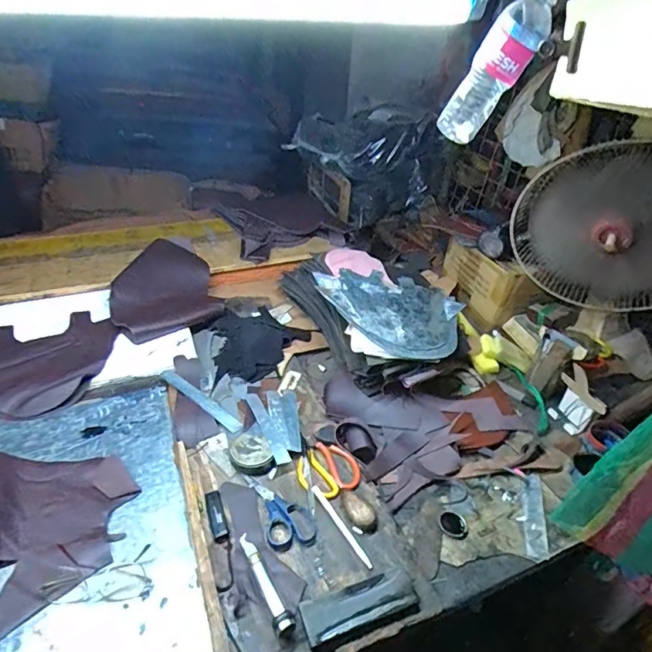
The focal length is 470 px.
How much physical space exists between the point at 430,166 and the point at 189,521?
130.1 cm

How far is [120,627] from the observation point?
55.4cm

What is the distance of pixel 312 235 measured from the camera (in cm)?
132.7

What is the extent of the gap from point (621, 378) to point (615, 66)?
2.338 feet

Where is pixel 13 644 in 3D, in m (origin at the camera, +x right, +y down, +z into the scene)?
(-0.351, 0.358, 0.532)

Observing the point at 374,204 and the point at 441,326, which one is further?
the point at 374,204

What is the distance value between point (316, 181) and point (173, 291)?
2.621ft

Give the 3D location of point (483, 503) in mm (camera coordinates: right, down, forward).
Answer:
(259, 290, 775)

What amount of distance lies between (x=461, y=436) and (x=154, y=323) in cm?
66.2

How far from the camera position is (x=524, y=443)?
2.856ft

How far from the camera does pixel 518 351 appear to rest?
103.9 centimetres

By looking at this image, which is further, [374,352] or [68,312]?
[68,312]

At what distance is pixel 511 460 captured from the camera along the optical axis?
2.754 feet

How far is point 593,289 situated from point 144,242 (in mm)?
1095

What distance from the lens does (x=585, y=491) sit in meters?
0.696

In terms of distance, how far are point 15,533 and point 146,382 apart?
327 mm

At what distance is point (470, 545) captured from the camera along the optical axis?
0.702m

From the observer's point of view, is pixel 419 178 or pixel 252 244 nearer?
pixel 252 244

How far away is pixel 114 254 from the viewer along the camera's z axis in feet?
3.927

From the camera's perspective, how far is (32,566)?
60.7 cm

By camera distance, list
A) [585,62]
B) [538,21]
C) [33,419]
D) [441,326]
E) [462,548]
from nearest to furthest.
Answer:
[585,62], [538,21], [462,548], [33,419], [441,326]

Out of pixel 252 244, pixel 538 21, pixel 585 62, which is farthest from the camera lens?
pixel 252 244

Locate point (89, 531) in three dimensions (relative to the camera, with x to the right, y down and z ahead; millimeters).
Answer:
(-324, 281, 649)
